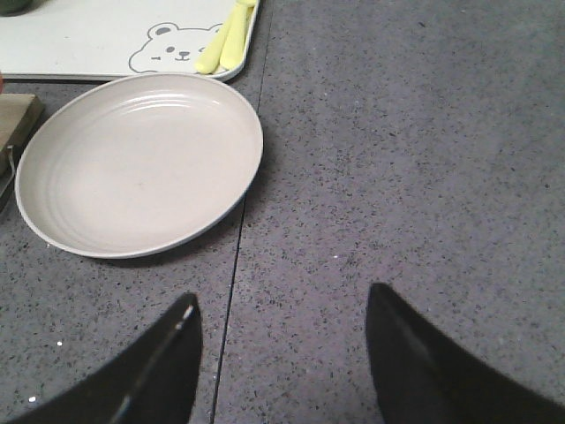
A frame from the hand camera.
- From where this photo was taken, how far away is the spot at (18, 389)? Tell me briefly.
- The depth is 267 millimeters.
- checking depth order, the spot at (395, 289) or the spot at (470, 185) nearer the camera? Tell me briefly.
- The spot at (395, 289) is closest.
- Is the spot at (209, 123) or the spot at (172, 256) the nearer one? Tell me briefly.
- The nearer one is the spot at (172, 256).
- The spot at (485, 205) is how far from the camera? Tell me briefly.
- Close to 319 millimeters.
- For this image, determine the depth of the spot at (301, 314). Tell me briefly.
- Looks like 280 millimeters.
